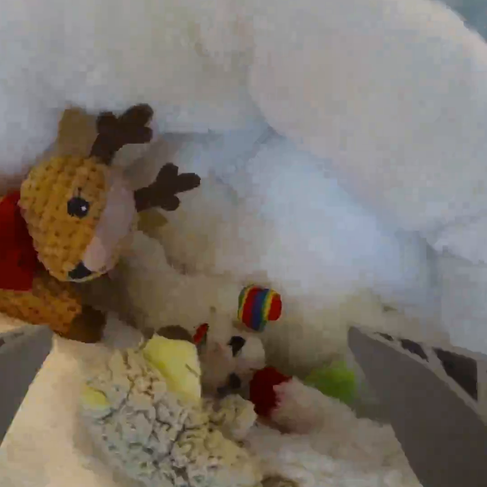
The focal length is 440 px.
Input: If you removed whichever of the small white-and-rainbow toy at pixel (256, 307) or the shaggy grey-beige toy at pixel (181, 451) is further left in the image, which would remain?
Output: the small white-and-rainbow toy
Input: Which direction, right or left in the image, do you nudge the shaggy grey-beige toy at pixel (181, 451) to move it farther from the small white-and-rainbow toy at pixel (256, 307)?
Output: left
